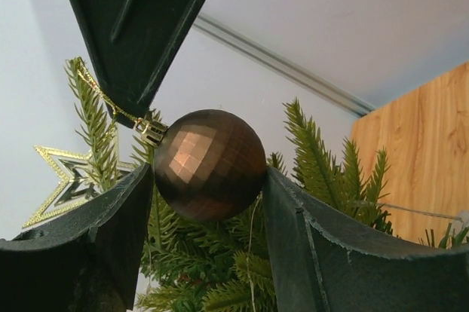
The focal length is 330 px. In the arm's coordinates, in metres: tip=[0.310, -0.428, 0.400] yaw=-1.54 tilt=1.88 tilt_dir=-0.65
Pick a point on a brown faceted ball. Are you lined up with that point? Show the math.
Brown faceted ball: at (209, 159)
Where the gripper would land if lowered vertically: (207, 172)
Gap right in the picture ≈ 0.011 m
Gap up in the picture ≈ -0.026 m (as if seen from straight overhead; perspective puts the point's pixel above the landing spot)
Picture right, in the arm's axes = (cos(yaw), sin(yaw)) = (cos(-1.54), sin(-1.54)) = (0.031, -1.000)
Picture up, in the arm's axes = (-sin(yaw), cos(yaw)) = (1.000, 0.031)
Move = gap right × picture right + gap up × picture up = 0.011 × (0.031, -1.000) + (-0.026) × (1.000, 0.031) = (-0.026, -0.012) m
Goal = tip + move = (0.310, -0.428) + (-0.026, -0.012) = (0.284, -0.440) m
Distance to move = √((-0.026)² + (-0.012)²) = 0.029 m
Lined up (within 0.02 m)? 0.029 ≥ 0.02, so no
